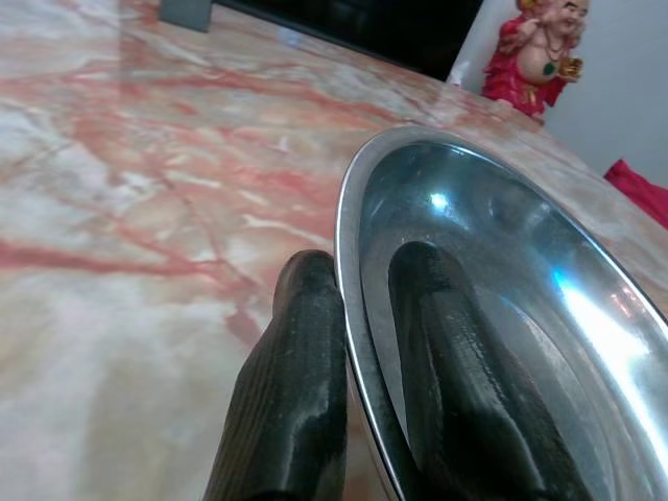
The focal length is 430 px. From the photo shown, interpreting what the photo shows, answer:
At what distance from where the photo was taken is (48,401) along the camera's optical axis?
14.8cm

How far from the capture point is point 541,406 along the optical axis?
0.059 meters

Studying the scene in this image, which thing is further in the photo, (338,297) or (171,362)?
(171,362)

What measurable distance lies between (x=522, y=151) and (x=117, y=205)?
1.918 feet

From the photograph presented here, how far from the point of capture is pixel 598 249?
0.202 meters

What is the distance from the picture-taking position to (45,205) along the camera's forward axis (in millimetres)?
223

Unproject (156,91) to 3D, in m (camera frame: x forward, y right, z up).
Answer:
(0.379, -0.166, 0.143)

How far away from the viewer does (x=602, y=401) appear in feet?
0.579

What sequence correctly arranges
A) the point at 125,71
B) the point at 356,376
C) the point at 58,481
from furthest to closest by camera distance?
the point at 125,71 > the point at 58,481 > the point at 356,376

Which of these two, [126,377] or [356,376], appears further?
[126,377]

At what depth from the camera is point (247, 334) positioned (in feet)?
0.659

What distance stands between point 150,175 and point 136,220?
4.9 centimetres

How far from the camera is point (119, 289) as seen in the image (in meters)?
0.196

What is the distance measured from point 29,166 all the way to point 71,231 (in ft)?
0.212

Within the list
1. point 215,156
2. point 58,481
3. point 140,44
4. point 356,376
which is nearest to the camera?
point 356,376

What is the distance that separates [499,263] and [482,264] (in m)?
0.010

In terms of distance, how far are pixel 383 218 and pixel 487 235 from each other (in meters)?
0.066

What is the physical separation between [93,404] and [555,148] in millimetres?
789

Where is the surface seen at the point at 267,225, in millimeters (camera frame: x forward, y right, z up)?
(273, -46, 15)

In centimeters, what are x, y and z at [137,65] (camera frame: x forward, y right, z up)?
(41.4, -20.0, 18.3)

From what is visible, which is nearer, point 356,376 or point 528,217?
point 356,376

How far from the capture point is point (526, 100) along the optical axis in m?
1.422

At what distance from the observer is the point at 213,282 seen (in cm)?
22.0
